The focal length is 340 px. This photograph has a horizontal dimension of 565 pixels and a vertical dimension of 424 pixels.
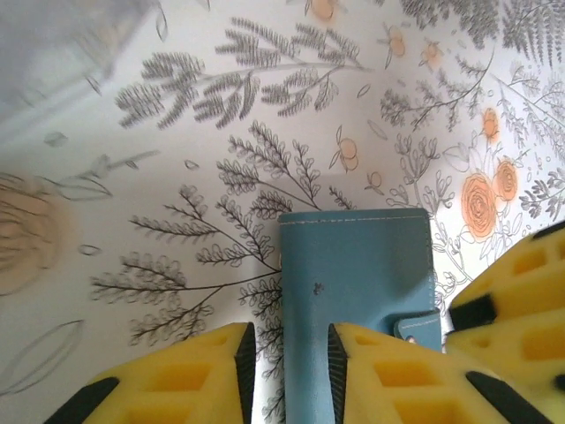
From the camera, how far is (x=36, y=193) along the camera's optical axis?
0.281 ft

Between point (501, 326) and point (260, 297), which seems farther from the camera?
point (260, 297)

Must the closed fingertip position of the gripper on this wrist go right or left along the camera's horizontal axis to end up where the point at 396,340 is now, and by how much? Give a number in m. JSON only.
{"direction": "right", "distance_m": 0.023}

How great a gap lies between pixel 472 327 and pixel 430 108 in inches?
4.87

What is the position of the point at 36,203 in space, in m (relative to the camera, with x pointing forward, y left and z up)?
(0.086, 0.063, 0.002)

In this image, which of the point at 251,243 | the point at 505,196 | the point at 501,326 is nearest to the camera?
the point at 501,326

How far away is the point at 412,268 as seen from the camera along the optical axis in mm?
133

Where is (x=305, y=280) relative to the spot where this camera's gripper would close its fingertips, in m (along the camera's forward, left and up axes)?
(0.014, -0.004, 0.013)

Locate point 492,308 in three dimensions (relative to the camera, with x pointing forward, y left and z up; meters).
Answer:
(0.104, -0.063, -0.029)

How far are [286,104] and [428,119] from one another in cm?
9.0

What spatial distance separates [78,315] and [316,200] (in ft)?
0.285

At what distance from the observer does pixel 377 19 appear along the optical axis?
16.2 centimetres

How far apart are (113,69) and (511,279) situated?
13.2 centimetres

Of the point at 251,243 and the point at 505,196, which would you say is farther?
the point at 505,196

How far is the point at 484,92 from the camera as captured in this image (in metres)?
0.215

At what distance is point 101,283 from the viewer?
92 mm

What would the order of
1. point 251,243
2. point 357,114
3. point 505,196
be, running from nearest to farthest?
point 251,243
point 357,114
point 505,196

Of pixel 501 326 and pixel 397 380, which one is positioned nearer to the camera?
pixel 397 380

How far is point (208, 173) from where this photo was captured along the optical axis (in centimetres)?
11.1

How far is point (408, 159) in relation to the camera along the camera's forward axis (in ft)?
0.553

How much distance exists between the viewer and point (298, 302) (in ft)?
0.353

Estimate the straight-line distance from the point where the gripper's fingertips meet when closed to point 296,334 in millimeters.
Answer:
15

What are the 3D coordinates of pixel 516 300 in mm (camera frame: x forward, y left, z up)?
(100, -68, -26)

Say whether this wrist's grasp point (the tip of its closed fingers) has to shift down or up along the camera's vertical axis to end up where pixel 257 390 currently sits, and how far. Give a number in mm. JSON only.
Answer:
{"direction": "down", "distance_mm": 26}

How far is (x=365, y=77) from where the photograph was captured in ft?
0.510

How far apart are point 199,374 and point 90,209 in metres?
0.054
